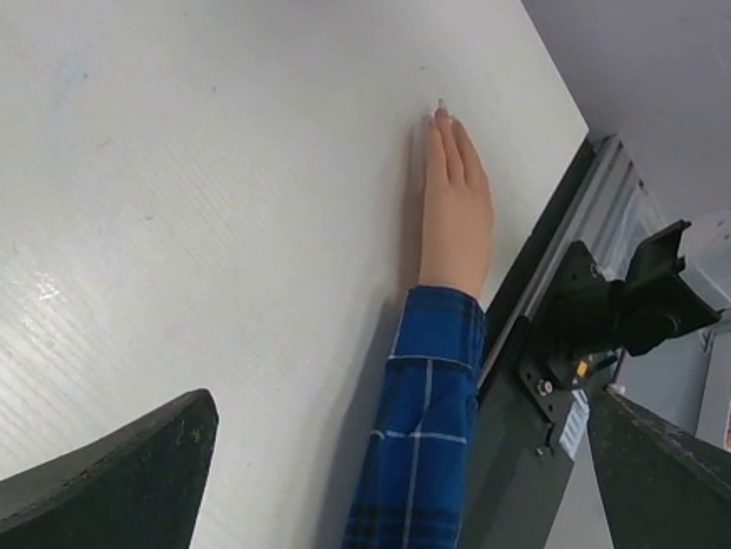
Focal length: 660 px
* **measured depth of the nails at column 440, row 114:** 53.5 centimeters
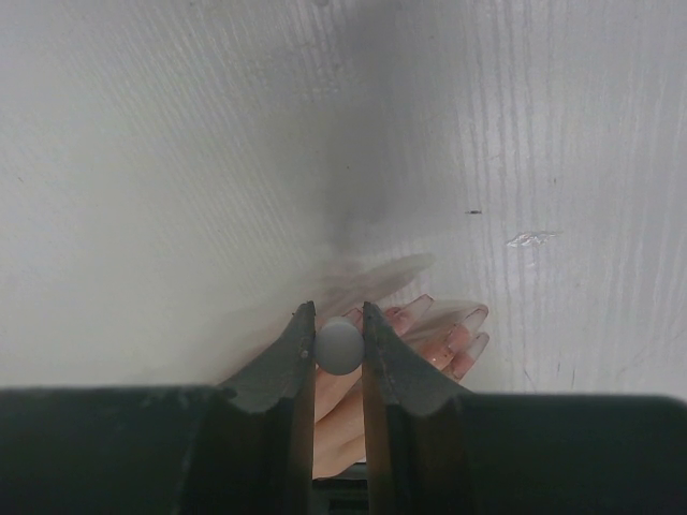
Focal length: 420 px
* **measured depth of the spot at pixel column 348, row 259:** 17.0 centimeters
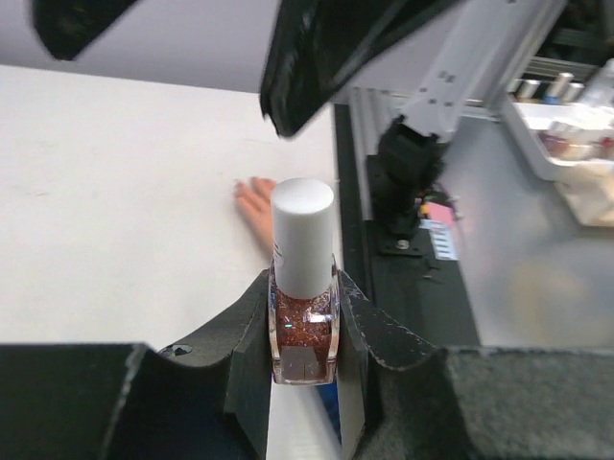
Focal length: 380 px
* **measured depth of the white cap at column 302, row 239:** 9.3 centimeters
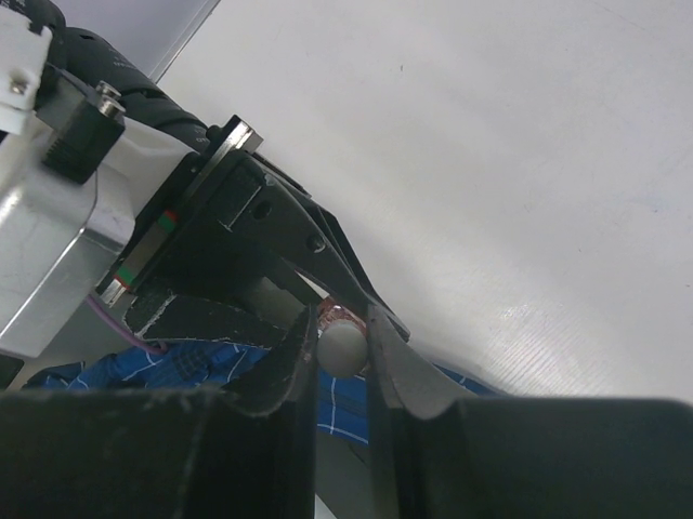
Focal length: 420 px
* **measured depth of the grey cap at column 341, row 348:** 12.4 centimeters
